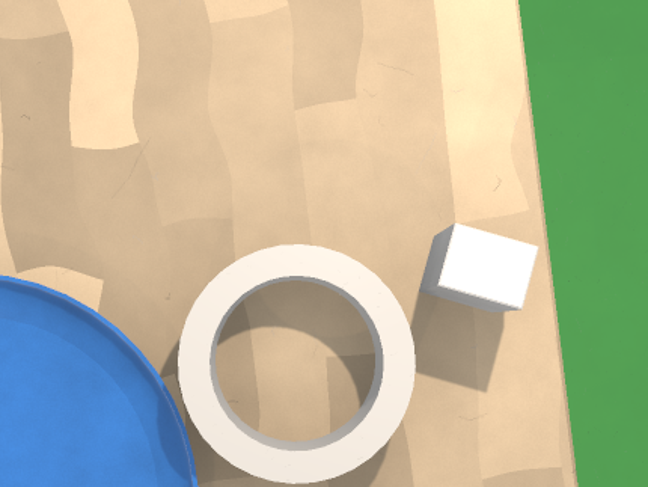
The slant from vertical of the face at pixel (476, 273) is 90 deg.
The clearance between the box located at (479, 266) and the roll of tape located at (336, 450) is 0.6 inches.
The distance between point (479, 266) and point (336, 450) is 4.0 inches.
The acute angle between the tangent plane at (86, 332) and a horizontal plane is 32 deg.
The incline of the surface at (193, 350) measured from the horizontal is 0 deg.
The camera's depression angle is 85 deg.
